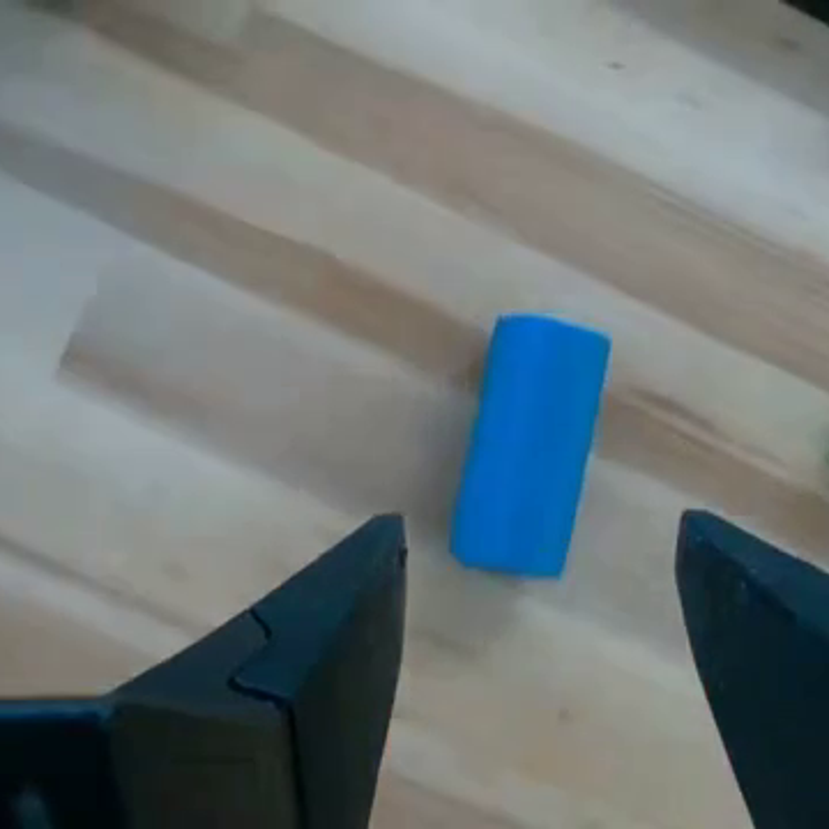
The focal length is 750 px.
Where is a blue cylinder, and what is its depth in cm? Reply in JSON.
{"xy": [519, 496], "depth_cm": 18.0}
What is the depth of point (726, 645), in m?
0.088
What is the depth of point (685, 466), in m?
0.212
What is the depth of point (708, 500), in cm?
21.3
